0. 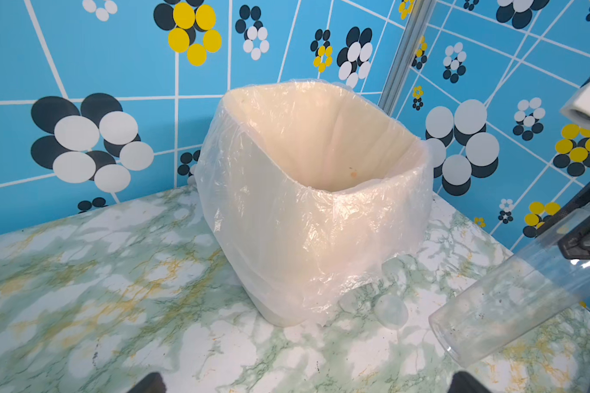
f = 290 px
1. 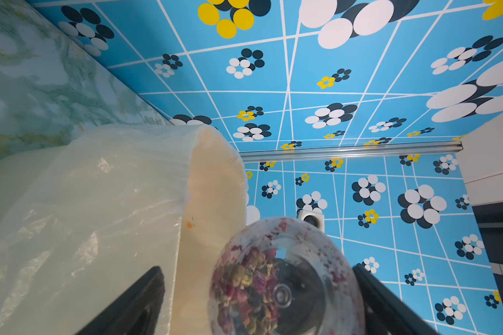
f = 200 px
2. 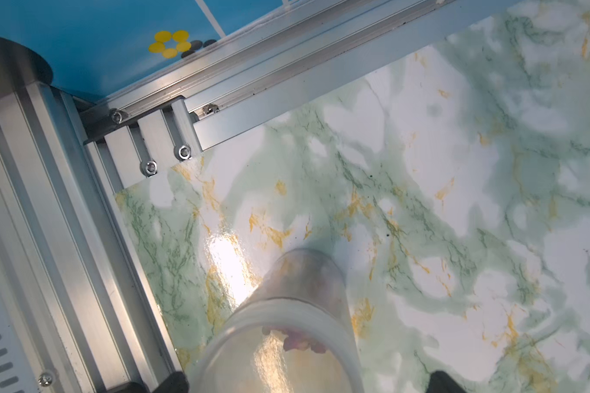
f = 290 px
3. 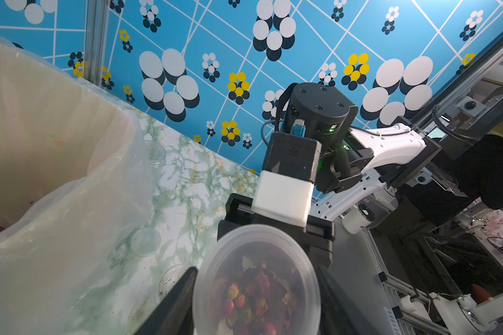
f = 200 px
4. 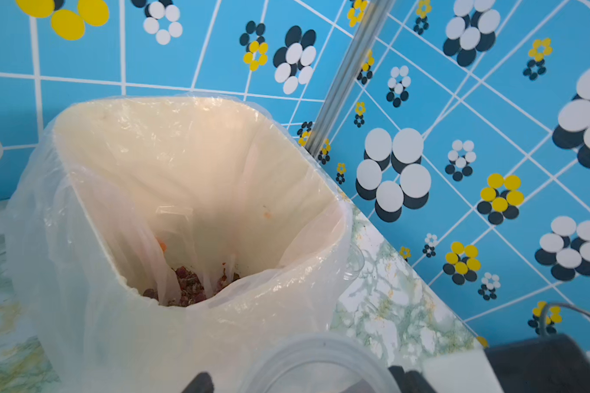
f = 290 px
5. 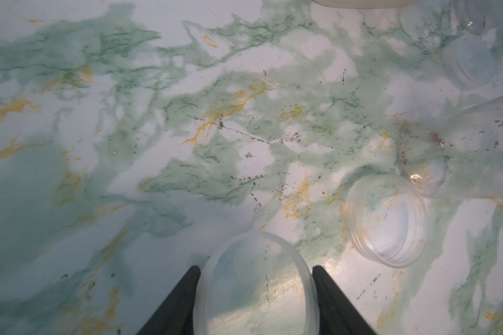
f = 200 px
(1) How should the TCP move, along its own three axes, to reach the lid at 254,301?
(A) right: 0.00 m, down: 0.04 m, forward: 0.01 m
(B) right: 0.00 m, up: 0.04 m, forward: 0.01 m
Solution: A
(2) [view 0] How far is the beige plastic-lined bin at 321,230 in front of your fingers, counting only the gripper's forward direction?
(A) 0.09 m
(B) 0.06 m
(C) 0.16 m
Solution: C
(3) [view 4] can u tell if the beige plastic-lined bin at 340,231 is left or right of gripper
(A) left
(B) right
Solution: B
